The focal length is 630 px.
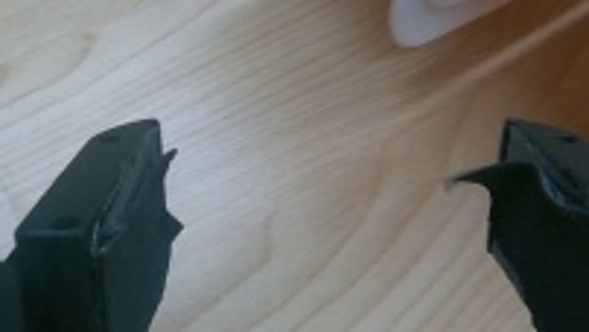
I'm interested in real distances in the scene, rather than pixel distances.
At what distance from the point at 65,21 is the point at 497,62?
0.601ft

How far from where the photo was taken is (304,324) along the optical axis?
8.07 inches

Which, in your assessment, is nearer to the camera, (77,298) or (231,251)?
(77,298)

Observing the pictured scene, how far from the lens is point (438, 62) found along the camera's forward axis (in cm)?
27.5

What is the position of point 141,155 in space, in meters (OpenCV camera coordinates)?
(-0.024, -0.002, 0.097)

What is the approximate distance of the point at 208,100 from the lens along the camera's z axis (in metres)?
0.24

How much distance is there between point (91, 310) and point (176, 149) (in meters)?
0.15

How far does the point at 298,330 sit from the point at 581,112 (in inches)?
6.62

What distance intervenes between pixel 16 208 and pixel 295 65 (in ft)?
0.39

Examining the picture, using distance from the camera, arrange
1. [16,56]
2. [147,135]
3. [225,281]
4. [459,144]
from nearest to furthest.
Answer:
1. [147,135]
2. [225,281]
3. [16,56]
4. [459,144]

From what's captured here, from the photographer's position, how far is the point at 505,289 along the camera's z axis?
230mm

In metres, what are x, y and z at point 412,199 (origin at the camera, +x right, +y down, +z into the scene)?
(0.044, 0.013, 0.238)

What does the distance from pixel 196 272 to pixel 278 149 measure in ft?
0.19

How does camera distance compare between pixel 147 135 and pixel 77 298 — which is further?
pixel 147 135

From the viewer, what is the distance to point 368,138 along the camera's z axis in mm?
247

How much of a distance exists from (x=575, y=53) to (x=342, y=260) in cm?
16.6

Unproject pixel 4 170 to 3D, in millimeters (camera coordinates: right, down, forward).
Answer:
(-95, 2, 205)

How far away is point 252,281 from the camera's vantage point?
208mm

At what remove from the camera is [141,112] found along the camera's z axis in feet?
0.75

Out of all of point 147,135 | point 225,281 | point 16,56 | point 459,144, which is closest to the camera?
point 147,135

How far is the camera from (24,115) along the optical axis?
215 mm

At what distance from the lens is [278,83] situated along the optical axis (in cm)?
24.9
